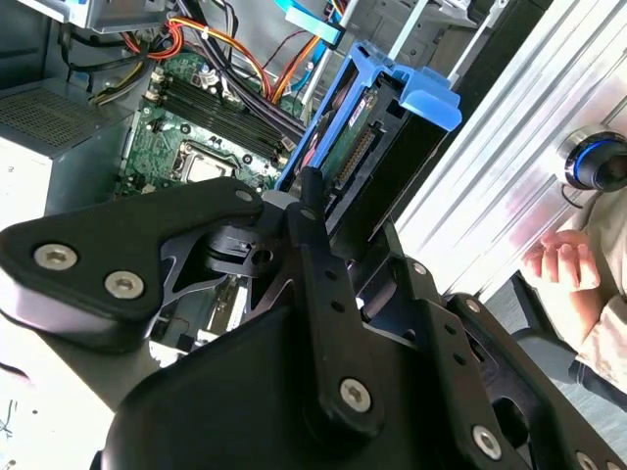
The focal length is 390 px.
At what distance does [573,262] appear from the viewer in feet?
1.516

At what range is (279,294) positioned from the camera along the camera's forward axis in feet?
0.326

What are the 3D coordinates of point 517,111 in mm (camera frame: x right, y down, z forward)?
(225, -133, 421)

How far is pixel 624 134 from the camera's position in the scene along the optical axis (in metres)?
0.429

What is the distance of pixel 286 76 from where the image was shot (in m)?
0.341

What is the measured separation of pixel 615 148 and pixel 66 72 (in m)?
0.582

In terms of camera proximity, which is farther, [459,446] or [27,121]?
[27,121]

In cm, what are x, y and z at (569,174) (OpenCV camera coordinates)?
(29.3, -6.6, 43.8)

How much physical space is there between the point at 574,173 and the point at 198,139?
1.389ft

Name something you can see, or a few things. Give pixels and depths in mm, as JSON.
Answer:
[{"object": "disk", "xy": [387, 93], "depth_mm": 124}]

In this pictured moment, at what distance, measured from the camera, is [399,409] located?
0.074 m

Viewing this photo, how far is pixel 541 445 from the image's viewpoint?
8.3 cm

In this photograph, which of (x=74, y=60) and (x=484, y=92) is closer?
(x=484, y=92)

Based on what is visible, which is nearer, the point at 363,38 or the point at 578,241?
the point at 363,38

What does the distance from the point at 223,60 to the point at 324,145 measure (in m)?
0.220

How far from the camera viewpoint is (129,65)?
0.395 meters

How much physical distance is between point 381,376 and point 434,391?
0.011 metres

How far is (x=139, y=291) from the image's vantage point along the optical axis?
0.224ft
